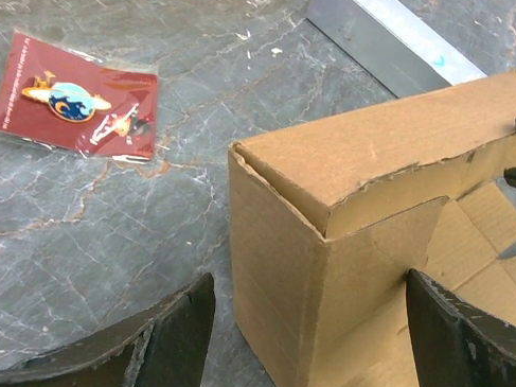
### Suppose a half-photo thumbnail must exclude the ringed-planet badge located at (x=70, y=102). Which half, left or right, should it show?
right

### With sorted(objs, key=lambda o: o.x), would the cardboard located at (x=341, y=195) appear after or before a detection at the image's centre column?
after

